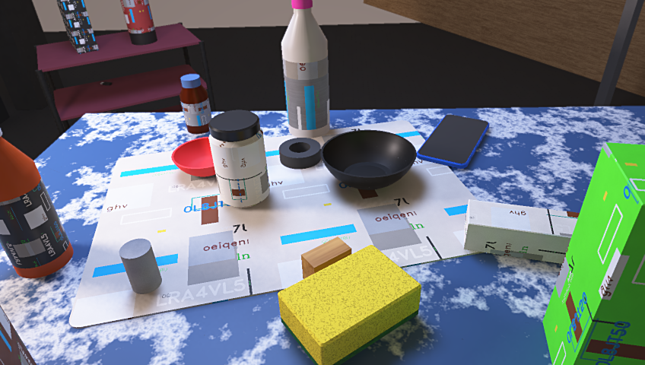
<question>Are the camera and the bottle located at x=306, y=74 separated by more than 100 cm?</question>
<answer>No</answer>
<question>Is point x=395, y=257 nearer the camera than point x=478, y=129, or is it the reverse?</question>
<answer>Point x=395, y=257 and point x=478, y=129 differ in depth, and the closer of them is point x=395, y=257.</answer>
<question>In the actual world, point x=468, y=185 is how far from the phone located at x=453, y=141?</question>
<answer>From point x=468, y=185 to the phone located at x=453, y=141 it is 10.6 cm.</answer>
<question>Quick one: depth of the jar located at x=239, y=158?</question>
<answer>The z-distance from the camera to the jar located at x=239, y=158 is 54.9 cm.</answer>
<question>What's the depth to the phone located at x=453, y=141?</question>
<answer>The phone located at x=453, y=141 is at a depth of 70.5 cm.</answer>
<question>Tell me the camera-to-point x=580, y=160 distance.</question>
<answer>Along the camera's viewing axis, point x=580, y=160 is 66.6 cm out.</answer>
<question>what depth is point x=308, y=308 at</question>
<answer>The range from the camera to point x=308, y=308 is 40.2 cm.</answer>
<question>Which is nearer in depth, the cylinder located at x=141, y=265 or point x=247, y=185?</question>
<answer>The nearer to the camera, of the cylinder located at x=141, y=265 and point x=247, y=185, is the cylinder located at x=141, y=265.</answer>
